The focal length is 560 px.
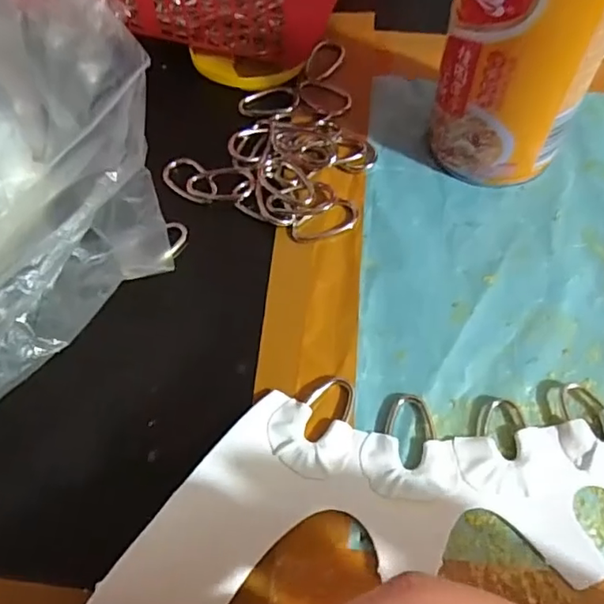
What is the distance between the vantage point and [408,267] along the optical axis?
0.838 feet

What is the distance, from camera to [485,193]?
0.902ft

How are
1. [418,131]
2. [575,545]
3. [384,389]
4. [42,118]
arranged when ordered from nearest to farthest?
[575,545], [384,389], [42,118], [418,131]

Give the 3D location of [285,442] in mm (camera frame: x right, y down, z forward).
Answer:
(-6, 54, 217)

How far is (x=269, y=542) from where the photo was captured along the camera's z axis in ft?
0.663

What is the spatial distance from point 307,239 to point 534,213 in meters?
0.108

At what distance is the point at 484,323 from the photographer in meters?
0.240

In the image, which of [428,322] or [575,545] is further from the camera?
[428,322]

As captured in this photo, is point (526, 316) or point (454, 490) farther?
point (526, 316)

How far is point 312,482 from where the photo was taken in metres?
0.210

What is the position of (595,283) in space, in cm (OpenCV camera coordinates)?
(12.9, -0.8, 24.7)

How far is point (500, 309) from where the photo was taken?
9.57 inches

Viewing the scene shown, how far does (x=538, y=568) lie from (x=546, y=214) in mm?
155

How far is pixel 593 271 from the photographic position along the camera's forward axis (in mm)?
250

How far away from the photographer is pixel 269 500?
208mm

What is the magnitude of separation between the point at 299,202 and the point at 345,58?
0.369ft

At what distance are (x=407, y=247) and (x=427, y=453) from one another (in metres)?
0.096

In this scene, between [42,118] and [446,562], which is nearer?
[446,562]

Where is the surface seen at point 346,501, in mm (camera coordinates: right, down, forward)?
(16, 73, 207)

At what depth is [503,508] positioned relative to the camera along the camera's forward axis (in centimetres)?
20.3

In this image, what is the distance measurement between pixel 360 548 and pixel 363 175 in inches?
6.83

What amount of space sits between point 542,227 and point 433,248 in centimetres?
5.3

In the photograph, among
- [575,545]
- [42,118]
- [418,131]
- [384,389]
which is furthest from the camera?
[418,131]
